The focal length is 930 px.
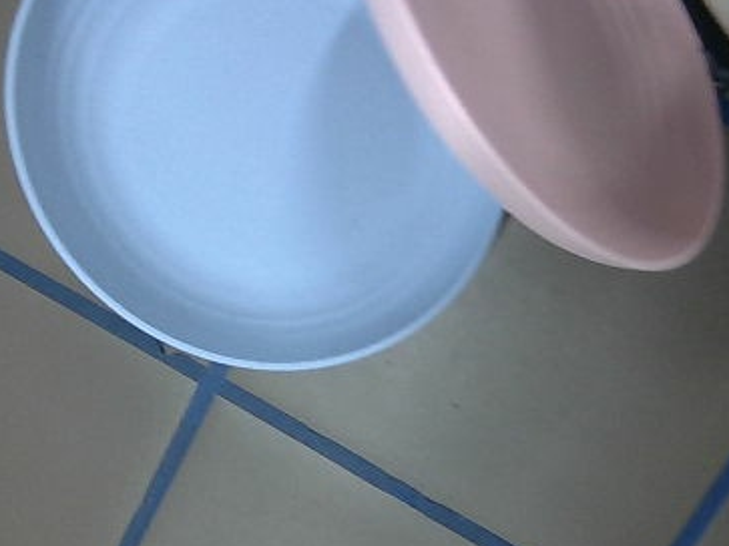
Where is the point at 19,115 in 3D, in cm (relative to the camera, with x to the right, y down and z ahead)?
(-12.9, -5.9, 35.9)

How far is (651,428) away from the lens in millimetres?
443

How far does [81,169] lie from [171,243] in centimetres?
4.9

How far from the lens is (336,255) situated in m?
0.416

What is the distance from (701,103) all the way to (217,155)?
0.206 m

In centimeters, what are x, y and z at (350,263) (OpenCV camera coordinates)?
(-0.6, -0.4, 41.3)

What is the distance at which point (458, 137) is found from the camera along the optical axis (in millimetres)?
263

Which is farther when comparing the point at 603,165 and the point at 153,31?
the point at 153,31

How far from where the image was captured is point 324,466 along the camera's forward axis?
0.475m

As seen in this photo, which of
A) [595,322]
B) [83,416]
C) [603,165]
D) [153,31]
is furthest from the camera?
[83,416]

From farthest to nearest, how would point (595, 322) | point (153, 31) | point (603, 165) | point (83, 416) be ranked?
point (83, 416) → point (595, 322) → point (153, 31) → point (603, 165)

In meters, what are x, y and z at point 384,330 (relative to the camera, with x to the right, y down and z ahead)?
(0.008, 0.024, 0.385)

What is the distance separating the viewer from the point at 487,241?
1.250ft

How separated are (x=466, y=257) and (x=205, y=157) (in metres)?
0.125

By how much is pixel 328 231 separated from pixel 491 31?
5.41 inches

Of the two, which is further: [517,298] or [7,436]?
[7,436]

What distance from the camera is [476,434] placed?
18.04 inches

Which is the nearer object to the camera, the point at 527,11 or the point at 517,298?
the point at 527,11

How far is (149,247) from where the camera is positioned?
406 mm

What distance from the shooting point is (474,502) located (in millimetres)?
465

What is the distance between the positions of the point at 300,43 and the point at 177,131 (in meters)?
0.066

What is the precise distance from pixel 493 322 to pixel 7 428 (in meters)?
0.263

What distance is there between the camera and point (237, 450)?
1.579ft
